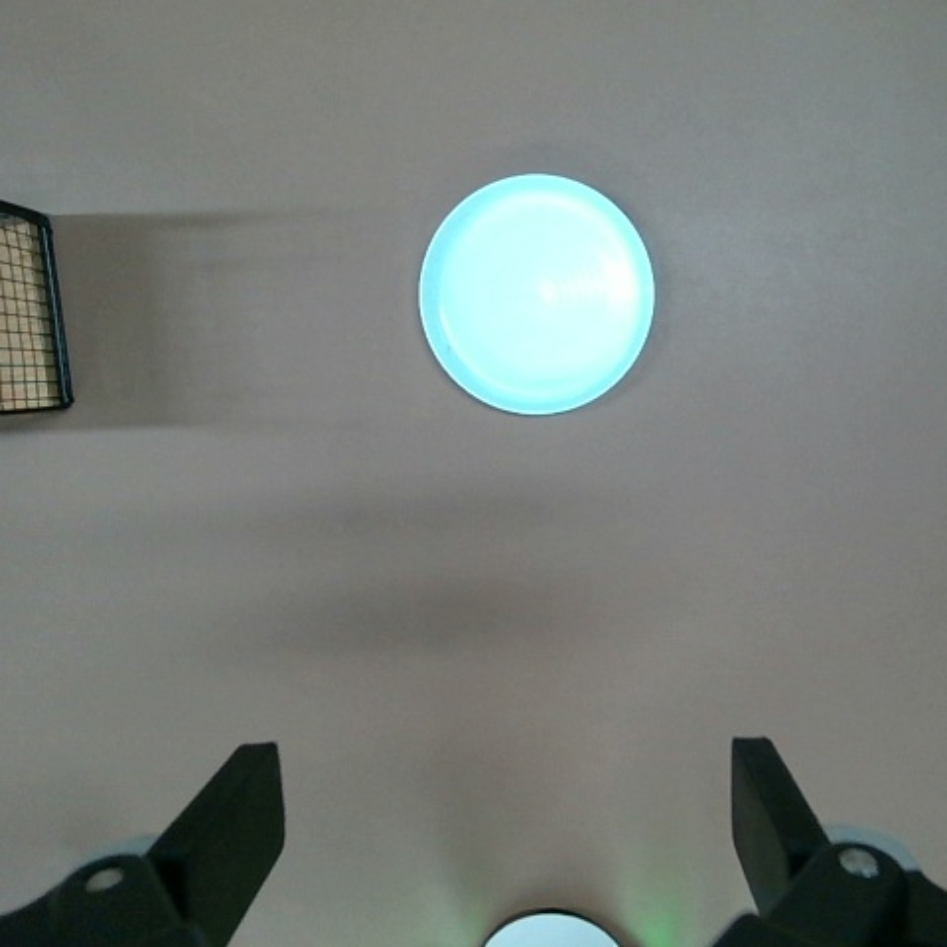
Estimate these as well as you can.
will need to grip the plate at pixel column 537, row 271, how wide is it
[A] 18.5 centimetres
[B] 2.5 centimetres
[C] 9.5 centimetres
[D] 4.9 centimetres
-> A
What's the depth of the plate at pixel column 537, row 271 in this frame?
[A] 105.5 centimetres
[B] 61.1 centimetres
-> B
